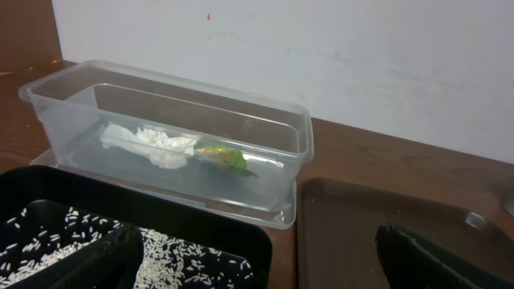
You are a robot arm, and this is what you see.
[request] What advance is still needed to bring the fingertips level with the black tray at (40, 189)? Reply in plain English.
[reply] The black tray at (40, 189): 15.8 centimetres.
[request] How should I move, left or right, to get my gripper in line with the black tray at (40, 189)? Reply in plain English.
[reply] From what I can see, left.
